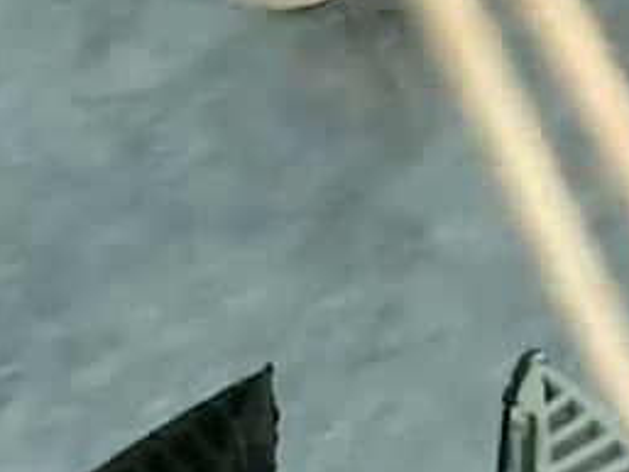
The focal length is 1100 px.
> From this vantage point, how far off is pixel (37, 6) in millimetres? Just the number.
209
> Tell me the distance from the viewpoint to pixel (228, 353). (Unit: millimetres) Just the number.
210
> does the camera sit more than 90 millimeters from pixel (334, 426)
Answer yes or no.
yes
> How far apart, point to point, are pixel (23, 101) and pixel (128, 86) in millimetres? Just the number.
20
> How far is pixel (3, 59) from me, looking through this camera in millimetres? Just the number.
209
